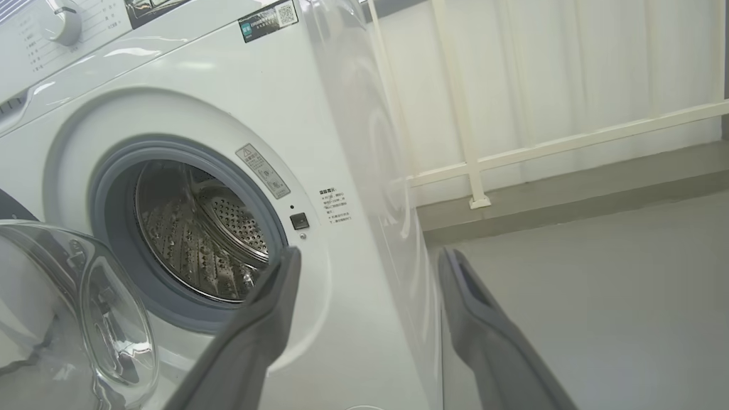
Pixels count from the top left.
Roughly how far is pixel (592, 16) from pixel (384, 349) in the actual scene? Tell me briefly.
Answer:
The distance is about 114.1 cm.
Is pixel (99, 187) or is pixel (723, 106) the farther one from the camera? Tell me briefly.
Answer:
Pixel (723, 106), by depth.
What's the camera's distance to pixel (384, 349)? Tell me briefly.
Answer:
The depth is 50.3 cm.
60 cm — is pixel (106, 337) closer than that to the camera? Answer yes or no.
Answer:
Yes
